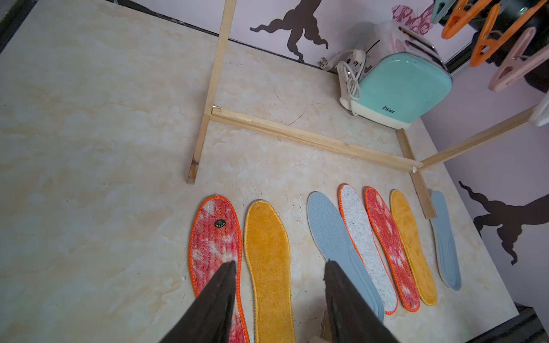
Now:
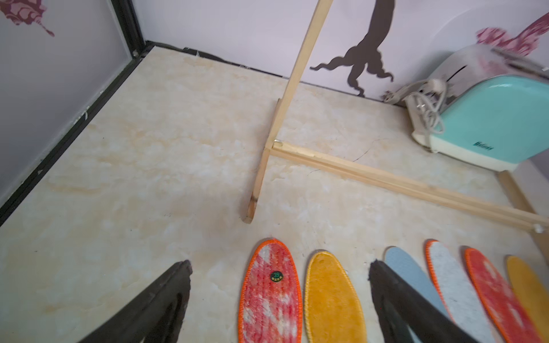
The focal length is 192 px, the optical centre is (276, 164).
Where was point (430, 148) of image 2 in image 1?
[352, 112]
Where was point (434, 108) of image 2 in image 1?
[355, 77]
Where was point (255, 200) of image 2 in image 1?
[196, 163]
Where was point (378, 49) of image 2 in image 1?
[314, 15]
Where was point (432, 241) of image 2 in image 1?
[344, 185]
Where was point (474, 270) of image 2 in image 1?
[369, 202]
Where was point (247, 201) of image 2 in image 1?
[189, 164]
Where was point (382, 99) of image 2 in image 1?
[318, 66]
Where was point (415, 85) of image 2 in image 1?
[345, 53]
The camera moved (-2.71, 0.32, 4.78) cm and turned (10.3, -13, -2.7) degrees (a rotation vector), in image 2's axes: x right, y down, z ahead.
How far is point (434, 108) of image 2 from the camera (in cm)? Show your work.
In image 1: (355, 77)
Lens distortion: small
Without the rotation = (355, 77) rotated by (-10.3, 13, 2.7) degrees = (408, 113)
Shift in x = 408 - 434 = -26 px
Pixels from centre = 408 - 276 = 132 px
Depth = (focal length * move right - pixels from centre * move ahead) / shift = (192 * (-2.71) - 132 * 4.78) / (-26) = (-520.32 - 630.96) / (-26) = -1151.28 / (-26) = 44.3 cm
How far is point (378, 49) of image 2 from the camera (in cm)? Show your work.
In image 1: (314, 15)
Lens distortion: small, but non-square pixels can throw off triangulation
Depth by eye ≈ 51.1 cm
